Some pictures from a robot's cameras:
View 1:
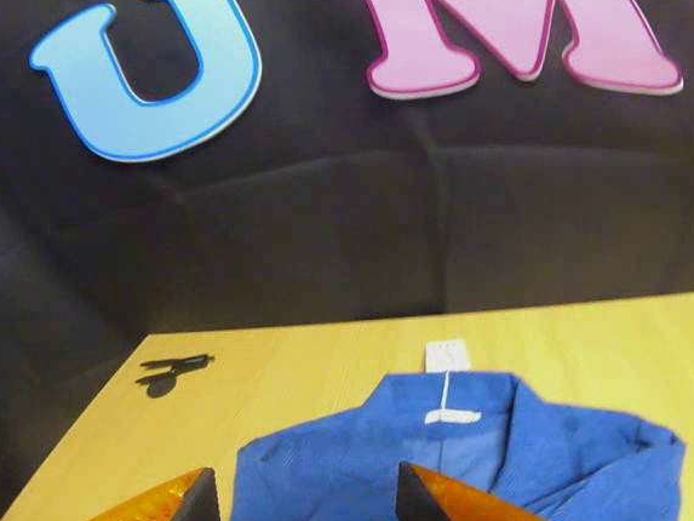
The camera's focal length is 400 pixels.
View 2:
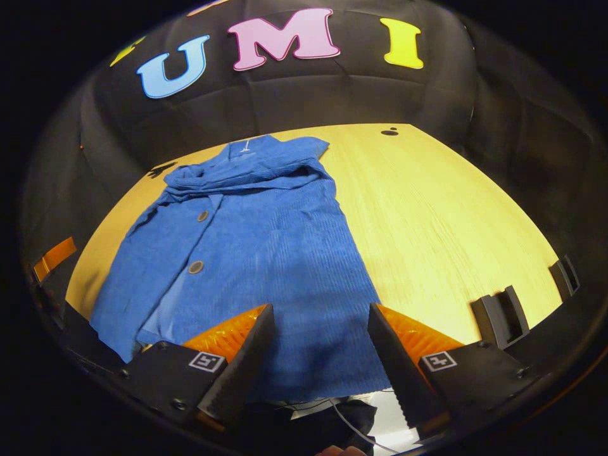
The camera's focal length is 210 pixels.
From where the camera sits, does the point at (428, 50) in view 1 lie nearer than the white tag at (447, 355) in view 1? yes
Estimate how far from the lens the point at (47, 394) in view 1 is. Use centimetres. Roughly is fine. 51
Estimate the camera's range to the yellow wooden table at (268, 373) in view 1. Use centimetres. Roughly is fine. 48
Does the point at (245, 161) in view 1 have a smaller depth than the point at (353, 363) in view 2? no
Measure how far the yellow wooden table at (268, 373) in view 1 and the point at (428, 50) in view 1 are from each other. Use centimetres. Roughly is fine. 48
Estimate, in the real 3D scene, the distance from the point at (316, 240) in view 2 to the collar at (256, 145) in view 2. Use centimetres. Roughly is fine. 44
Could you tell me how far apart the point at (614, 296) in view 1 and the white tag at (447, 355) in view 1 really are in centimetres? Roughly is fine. 27
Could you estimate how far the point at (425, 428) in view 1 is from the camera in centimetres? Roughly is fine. 33
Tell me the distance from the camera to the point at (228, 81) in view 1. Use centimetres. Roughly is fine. 38
